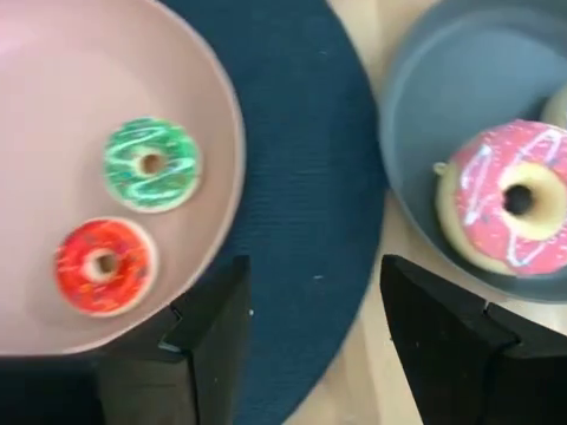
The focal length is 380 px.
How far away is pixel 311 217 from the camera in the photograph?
0.725 feet

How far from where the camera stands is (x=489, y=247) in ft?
0.653

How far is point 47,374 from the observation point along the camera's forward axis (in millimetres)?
34

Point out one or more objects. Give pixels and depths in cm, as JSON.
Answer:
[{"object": "tiny green donut", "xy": [150, 163], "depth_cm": 20.2}, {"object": "pink donut", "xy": [520, 201], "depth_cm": 20.6}]

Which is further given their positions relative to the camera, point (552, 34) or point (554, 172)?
point (552, 34)

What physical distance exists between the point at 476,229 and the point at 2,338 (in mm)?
242

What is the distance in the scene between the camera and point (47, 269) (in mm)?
203

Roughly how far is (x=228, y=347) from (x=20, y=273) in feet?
0.573

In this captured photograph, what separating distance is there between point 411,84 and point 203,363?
8.71 inches

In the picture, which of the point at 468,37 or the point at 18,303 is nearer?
the point at 18,303

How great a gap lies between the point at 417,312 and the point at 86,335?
0.166m

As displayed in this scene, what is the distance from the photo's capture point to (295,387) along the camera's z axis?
0.685 ft

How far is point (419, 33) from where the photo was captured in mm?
230

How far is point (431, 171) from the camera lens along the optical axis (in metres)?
0.231

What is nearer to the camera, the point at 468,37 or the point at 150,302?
the point at 150,302

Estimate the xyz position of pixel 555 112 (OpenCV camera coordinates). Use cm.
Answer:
(15.8, -5.8, 21.8)

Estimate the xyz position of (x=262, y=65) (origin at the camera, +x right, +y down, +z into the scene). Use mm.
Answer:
(-12, -88, 230)

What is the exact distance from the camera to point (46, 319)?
0.196 metres
